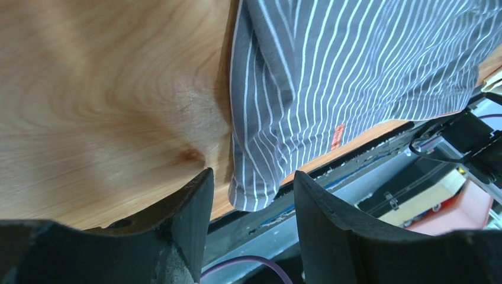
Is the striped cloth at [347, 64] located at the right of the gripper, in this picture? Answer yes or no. Yes
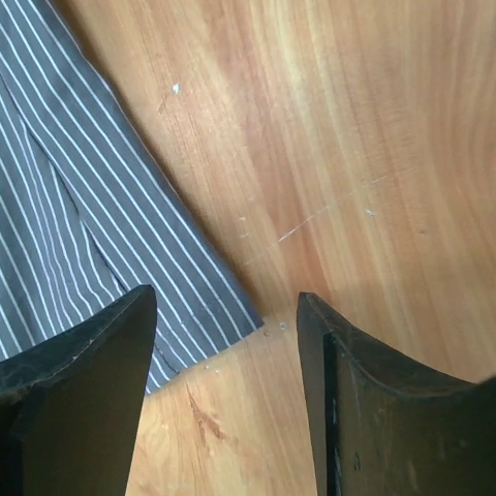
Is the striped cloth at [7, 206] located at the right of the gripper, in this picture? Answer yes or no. No
